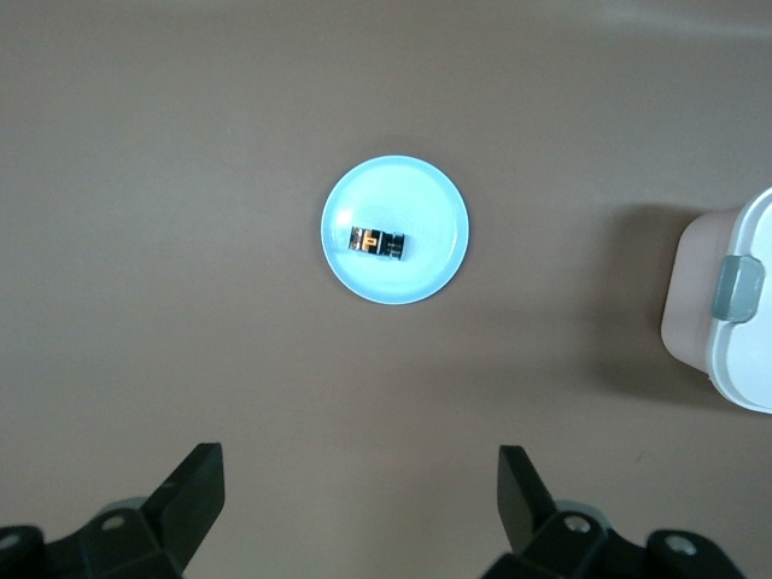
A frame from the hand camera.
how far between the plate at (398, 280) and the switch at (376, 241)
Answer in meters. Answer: 0.067 m.
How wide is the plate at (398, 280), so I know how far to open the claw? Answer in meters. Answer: 0.188 m.
